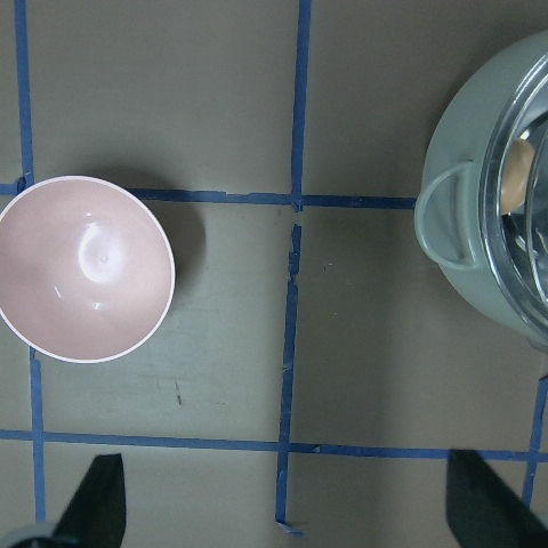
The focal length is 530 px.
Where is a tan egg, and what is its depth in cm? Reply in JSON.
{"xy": [517, 168], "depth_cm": 38.5}
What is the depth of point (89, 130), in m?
0.46
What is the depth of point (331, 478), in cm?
51.7
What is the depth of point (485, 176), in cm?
33.2
